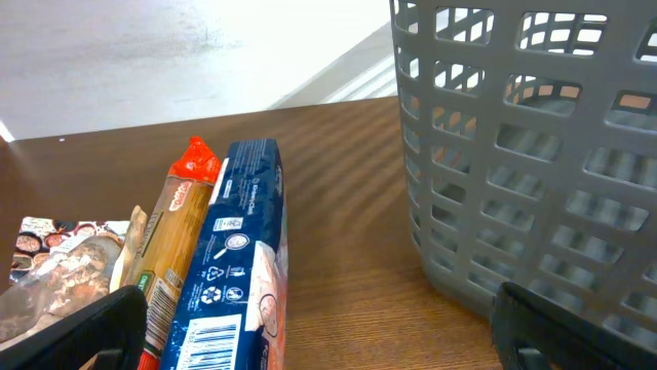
how much behind the spot at pixel (542, 337) is the spot at pixel (397, 167)
Roughly 13.9 inches
Distance from camera to the spot at pixel (292, 44): does it exceed 30 inches? Return a boolean.
False
Quick check: how far is the spot at pixel (211, 119) from the spot at pixel (115, 341)?
Roughly 22.8 inches
which is nearer, the spot at pixel (211, 119) or the spot at pixel (115, 341)
The spot at pixel (115, 341)
How far off is the spot at pixel (372, 223) from whoever took this picture?
Roughly 13.7 inches
How far does the camera sit from the spot at pixel (25, 176)?
Roughly 19.9 inches
Calculate the distance from the spot at pixel (542, 337) to the spot at pixel (397, 167).
Roughly 14.1 inches
Between the spot at pixel (372, 223) and the spot at pixel (292, 44), what's the distance?
Roughly 13.9 inches
